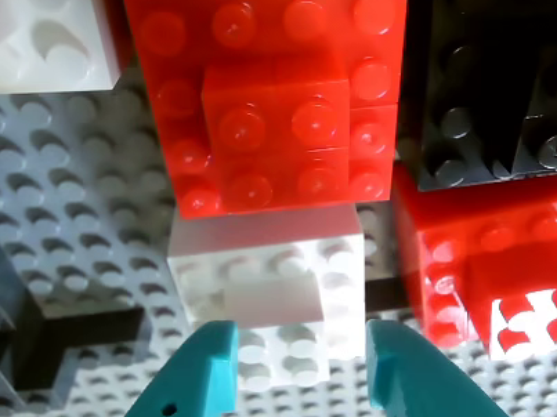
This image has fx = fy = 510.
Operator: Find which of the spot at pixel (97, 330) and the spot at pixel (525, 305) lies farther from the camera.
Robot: the spot at pixel (97, 330)
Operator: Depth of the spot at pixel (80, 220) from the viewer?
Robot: ~9.2 centimeters
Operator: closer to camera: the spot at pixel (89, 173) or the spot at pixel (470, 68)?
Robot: the spot at pixel (470, 68)
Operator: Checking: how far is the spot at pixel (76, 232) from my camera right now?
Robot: ~9.5 centimeters
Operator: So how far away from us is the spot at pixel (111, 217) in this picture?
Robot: ~9.4 centimeters
